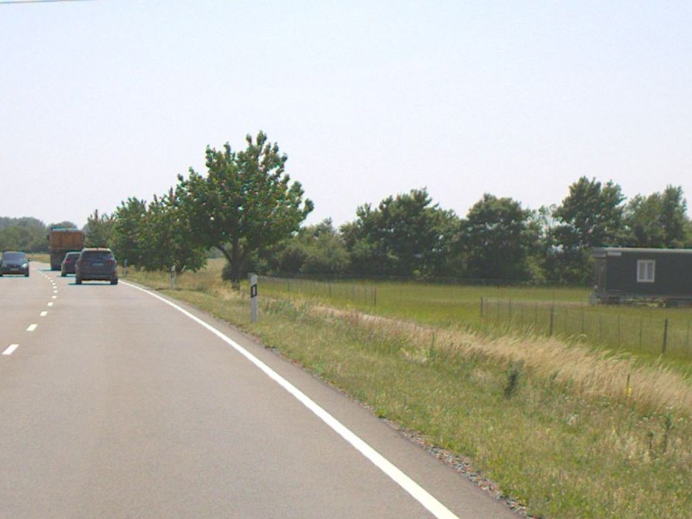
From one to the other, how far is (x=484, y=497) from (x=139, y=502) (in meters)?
2.21

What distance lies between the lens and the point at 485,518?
15337 millimetres

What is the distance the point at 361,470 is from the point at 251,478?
1.16 m

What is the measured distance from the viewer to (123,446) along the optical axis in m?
20.4

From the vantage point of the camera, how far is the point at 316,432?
22.1 meters

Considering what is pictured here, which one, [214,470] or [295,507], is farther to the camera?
[214,470]

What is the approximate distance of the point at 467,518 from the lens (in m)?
15.4

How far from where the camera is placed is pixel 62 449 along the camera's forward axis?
19.7m

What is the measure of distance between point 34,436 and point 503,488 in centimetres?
518

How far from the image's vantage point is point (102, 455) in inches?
763

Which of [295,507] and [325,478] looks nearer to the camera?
[295,507]

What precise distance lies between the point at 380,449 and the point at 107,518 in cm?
572

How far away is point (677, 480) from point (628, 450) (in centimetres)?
268

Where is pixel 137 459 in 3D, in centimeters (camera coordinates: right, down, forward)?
(-148, 142, 1905)

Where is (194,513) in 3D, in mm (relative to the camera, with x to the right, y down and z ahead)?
(-876, 1452, 15415)

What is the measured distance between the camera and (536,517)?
15.4 m

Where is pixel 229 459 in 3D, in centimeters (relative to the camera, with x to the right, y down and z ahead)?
(-83, 142, 1918)

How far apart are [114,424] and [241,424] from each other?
1.12m

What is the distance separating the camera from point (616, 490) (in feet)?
56.6

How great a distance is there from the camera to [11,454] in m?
19.5
